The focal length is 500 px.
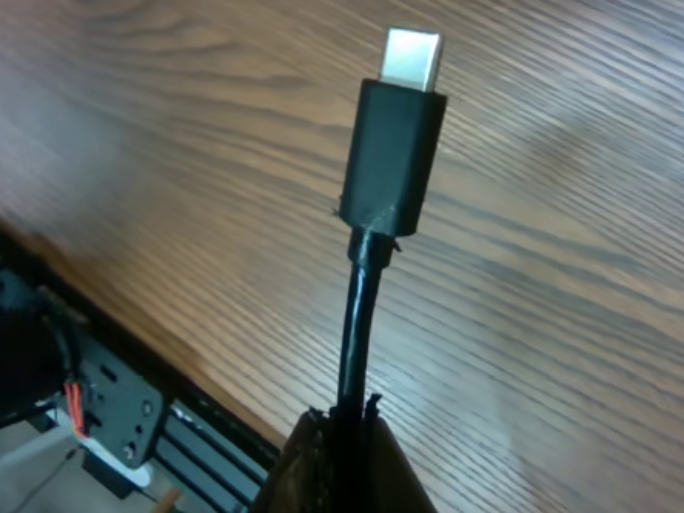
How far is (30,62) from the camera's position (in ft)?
1.121

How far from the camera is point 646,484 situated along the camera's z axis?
227 mm

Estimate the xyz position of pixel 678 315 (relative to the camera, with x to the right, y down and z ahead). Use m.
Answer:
(0.145, 0.025, 0.209)

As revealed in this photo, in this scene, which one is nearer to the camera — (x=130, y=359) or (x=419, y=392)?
(x=419, y=392)

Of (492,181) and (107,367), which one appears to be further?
(107,367)

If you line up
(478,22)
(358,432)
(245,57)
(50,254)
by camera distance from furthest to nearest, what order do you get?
(50,254), (245,57), (478,22), (358,432)

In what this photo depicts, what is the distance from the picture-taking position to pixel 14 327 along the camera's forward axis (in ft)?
1.010

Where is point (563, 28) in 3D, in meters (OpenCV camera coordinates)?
(0.093, -0.096, 0.207)

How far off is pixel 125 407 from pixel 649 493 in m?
0.299

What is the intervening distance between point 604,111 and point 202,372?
272 mm

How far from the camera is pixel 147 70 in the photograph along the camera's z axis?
11.88 inches

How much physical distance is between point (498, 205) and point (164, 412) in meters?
0.237

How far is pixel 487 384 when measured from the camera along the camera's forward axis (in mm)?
250

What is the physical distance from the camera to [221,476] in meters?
0.316

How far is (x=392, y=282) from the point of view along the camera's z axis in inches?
10.27

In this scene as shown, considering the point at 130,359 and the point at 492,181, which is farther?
the point at 130,359

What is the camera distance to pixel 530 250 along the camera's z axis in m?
0.229

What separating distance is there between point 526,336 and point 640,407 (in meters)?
0.058

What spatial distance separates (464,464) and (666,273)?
0.454 feet

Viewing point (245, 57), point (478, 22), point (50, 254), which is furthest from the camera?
point (50, 254)

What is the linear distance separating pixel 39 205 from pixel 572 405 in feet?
1.216

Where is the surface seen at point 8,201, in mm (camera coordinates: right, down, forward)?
(-250, -42, 380)

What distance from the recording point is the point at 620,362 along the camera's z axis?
0.222 meters
